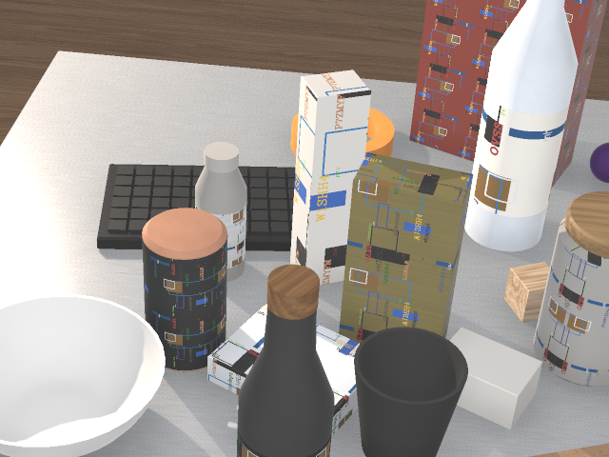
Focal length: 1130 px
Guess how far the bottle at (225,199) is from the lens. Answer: Approximately 96.4 centimetres.
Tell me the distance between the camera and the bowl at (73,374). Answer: Approximately 89.9 centimetres.
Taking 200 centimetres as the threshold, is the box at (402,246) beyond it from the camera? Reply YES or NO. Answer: NO.
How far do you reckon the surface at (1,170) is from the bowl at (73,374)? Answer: Approximately 32.6 centimetres.
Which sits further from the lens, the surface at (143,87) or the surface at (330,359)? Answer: The surface at (143,87).
